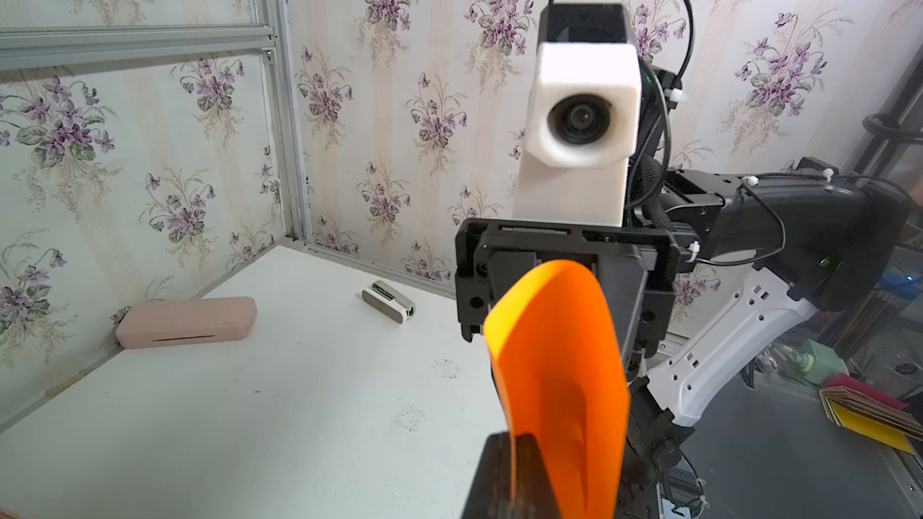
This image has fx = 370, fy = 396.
Measured from the camera, the pink case at (x=210, y=319) is 585 mm away.
The real-world width of the pink case at (x=210, y=319) is close to 69 mm.
